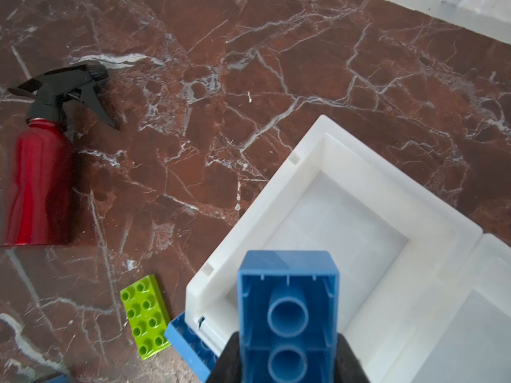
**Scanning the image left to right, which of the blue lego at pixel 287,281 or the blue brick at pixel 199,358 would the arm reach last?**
the blue lego

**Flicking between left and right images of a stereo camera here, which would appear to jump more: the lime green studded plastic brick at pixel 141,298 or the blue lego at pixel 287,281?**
the blue lego

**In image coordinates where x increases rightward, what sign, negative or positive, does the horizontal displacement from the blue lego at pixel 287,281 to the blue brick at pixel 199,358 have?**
negative

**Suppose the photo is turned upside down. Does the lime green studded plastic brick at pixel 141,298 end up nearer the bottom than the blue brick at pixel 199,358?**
yes

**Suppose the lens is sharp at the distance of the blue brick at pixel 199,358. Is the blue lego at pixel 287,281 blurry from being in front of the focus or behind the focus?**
in front of the focus

